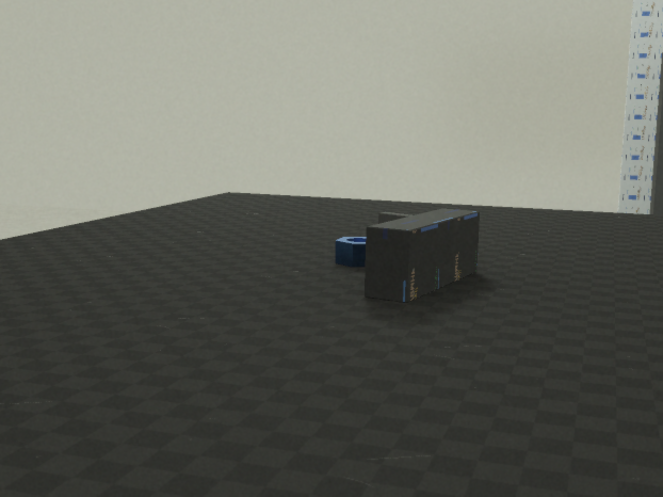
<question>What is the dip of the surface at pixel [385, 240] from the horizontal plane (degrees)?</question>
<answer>90</answer>
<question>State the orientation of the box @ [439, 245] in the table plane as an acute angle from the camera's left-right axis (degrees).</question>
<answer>61</answer>
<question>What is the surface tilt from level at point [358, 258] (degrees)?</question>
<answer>90</answer>
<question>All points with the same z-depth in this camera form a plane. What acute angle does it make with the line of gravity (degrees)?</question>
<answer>9</answer>
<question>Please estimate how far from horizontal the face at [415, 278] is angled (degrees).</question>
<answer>90</answer>
